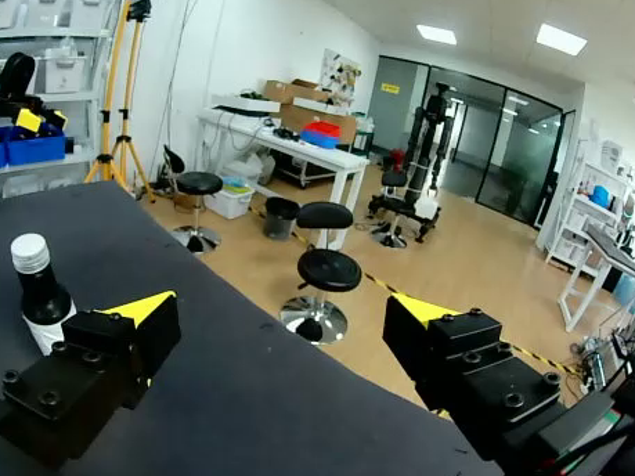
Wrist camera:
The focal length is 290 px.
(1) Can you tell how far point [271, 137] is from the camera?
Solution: Point [271, 137] appears at a camera distance of 1.96 meters.
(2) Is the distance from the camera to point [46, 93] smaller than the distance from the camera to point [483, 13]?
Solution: yep
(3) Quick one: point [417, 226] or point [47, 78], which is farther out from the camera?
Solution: Of point [47, 78] and point [417, 226], the one sitting further away is point [417, 226].
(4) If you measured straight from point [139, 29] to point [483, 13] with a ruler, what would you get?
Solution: The real-world distance between point [139, 29] and point [483, 13] is approximately 3.29 meters.
